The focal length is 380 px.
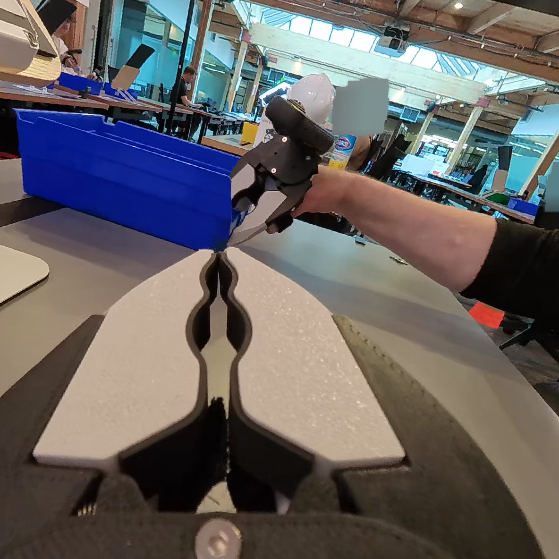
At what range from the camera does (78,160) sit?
16.93 inches

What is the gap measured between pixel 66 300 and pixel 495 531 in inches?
11.96

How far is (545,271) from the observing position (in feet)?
1.627

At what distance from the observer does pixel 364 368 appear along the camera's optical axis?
0.083 m

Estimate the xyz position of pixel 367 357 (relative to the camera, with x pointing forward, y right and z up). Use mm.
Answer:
(86, 18, -17)

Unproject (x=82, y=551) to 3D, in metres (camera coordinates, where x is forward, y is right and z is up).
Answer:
(0.044, -0.025, -0.035)

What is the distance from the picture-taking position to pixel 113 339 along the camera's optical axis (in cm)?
8.2

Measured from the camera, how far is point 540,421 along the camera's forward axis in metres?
0.371

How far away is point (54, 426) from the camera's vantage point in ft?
0.203

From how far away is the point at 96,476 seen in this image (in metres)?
0.057

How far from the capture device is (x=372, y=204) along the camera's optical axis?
0.521m

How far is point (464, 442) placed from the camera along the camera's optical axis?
71mm

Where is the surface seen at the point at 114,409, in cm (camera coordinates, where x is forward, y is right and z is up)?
(6.7, -3.1, -2.4)
